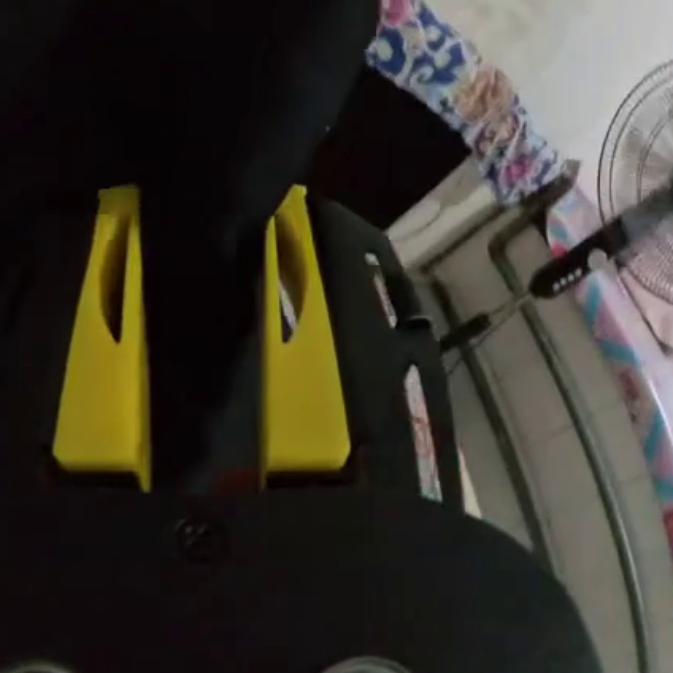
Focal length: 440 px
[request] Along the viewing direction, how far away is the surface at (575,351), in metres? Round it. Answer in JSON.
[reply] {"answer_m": 1.43}
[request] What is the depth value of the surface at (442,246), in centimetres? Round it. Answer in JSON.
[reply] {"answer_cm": 165}
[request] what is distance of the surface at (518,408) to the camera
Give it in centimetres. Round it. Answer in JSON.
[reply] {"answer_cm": 158}
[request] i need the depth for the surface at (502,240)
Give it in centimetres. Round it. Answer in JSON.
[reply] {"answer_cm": 153}
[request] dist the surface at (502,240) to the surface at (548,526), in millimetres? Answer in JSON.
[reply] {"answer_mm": 1005}
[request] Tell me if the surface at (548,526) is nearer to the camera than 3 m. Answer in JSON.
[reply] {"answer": true}
